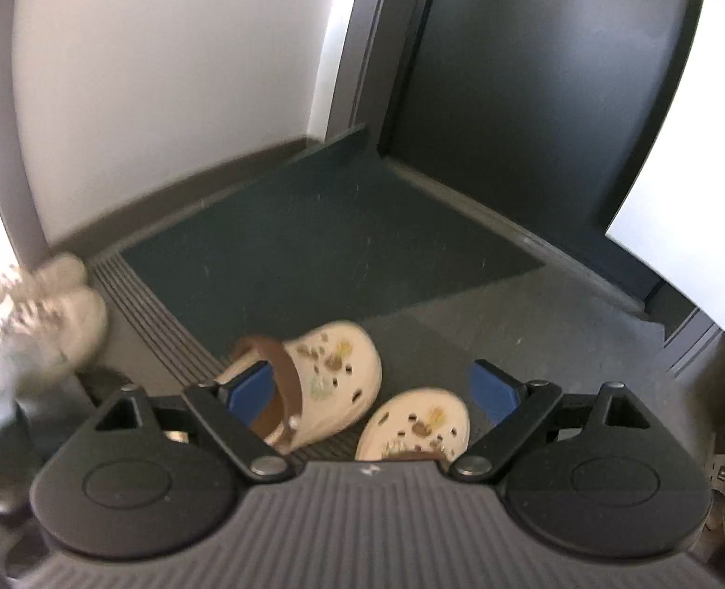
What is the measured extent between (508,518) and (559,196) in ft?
2.602

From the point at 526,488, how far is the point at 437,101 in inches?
33.13

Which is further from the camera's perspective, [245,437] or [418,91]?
[418,91]

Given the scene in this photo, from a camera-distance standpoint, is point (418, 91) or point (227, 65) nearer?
point (227, 65)

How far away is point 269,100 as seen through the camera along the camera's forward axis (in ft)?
2.062

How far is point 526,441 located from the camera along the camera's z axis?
6.5cm

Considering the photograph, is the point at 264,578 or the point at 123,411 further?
the point at 123,411

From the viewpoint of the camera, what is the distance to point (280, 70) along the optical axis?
1.966ft

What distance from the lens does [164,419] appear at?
79mm

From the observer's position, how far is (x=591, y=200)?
2.057ft

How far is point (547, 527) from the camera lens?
0.133 ft

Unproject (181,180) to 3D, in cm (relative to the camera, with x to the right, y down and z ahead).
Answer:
(-33.5, -21.0, 55.9)

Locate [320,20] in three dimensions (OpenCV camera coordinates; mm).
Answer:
(-97, -592, 582)

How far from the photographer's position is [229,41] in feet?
1.506

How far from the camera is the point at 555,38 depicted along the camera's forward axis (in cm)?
49.8

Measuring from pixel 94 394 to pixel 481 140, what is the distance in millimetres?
862

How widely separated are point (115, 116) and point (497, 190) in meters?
0.781

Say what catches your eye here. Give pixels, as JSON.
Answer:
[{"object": "dark floor", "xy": [531, 330]}, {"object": "tilted clog", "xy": [339, 367]}]
